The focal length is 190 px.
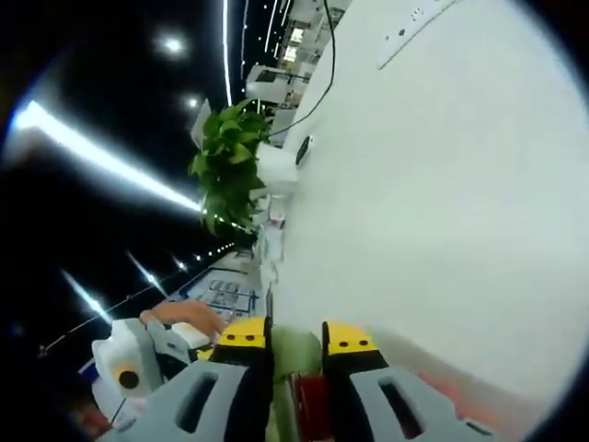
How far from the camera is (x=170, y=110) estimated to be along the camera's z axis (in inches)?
88.01

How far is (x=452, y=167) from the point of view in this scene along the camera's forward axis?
8.0cm

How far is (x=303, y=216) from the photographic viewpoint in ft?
1.35

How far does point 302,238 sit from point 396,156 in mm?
278

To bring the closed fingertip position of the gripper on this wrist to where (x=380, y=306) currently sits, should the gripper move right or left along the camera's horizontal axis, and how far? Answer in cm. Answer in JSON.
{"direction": "right", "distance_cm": 4.2}

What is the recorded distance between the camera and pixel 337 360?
6.5 centimetres

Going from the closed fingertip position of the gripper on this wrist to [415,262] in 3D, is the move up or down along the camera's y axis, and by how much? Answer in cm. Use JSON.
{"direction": "up", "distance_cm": 3.5}

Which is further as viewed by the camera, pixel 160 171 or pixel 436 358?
pixel 160 171

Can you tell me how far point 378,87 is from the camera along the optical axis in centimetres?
16.3

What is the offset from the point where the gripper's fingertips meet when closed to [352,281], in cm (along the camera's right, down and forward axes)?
(3.2, -0.6, 4.4)

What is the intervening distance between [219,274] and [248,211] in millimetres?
5029

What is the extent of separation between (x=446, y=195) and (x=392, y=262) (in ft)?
0.19

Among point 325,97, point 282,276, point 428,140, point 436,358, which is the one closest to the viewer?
point 436,358

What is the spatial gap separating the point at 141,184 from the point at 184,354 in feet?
10.38

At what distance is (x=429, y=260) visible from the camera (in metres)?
0.09

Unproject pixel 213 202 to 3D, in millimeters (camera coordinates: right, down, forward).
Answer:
(-234, -65, 452)

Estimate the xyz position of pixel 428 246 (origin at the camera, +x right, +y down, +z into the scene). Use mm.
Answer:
(69, 10, 94)

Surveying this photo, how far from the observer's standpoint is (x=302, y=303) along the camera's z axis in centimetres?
31.3

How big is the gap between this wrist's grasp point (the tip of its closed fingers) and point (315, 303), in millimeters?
136

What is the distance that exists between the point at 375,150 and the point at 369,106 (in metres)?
0.07

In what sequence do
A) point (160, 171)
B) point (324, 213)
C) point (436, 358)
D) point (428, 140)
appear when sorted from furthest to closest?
point (160, 171) > point (324, 213) > point (428, 140) > point (436, 358)

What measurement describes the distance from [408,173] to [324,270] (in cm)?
16.4

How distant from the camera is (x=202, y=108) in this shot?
115.49 inches

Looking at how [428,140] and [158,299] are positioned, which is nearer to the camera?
[428,140]

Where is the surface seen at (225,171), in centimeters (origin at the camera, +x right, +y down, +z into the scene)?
(-19.9, -13.8, 43.5)

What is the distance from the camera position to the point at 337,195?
0.800 feet

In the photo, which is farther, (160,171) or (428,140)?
(160,171)
